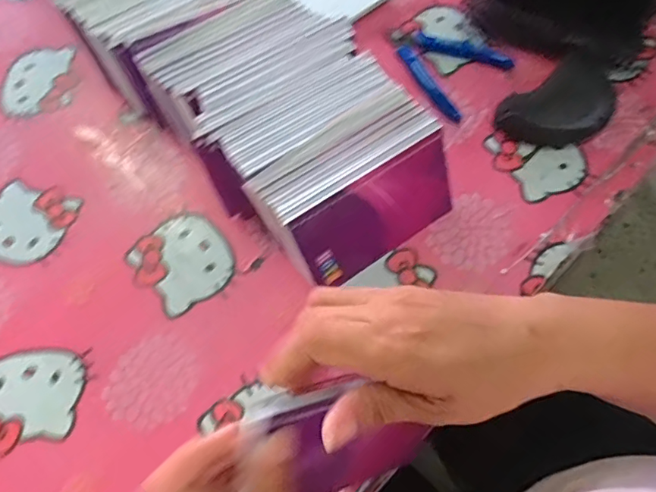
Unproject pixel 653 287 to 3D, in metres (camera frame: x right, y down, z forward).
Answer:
(0.812, 0.104, 1.267)

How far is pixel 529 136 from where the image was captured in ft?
1.426

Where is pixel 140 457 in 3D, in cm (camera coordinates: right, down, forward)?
(-12.6, 14.3, 35.4)

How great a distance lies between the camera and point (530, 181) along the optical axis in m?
0.428

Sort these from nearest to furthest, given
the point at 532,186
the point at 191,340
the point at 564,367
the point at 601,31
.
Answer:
the point at 564,367, the point at 191,340, the point at 532,186, the point at 601,31

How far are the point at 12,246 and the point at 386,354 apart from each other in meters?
0.356

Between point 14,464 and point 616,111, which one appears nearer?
point 14,464

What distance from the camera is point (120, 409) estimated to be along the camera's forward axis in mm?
368

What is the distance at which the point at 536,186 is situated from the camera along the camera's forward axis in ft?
1.393

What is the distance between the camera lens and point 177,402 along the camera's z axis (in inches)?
14.47

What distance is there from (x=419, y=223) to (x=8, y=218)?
33.8 centimetres

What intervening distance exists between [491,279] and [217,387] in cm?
21.9

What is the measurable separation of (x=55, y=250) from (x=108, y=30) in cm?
18.0

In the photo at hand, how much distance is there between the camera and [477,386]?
22.0 centimetres

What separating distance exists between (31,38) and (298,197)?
372 millimetres

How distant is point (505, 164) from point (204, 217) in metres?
0.256

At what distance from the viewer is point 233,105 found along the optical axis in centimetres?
38.4

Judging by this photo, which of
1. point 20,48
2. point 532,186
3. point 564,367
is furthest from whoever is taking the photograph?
point 20,48

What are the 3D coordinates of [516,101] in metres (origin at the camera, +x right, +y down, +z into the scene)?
(0.158, -0.120, 0.429)

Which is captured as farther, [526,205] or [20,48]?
[20,48]

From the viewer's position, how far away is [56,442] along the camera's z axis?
363 mm

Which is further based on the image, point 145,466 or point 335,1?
point 335,1

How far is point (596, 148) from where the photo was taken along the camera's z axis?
43.4cm
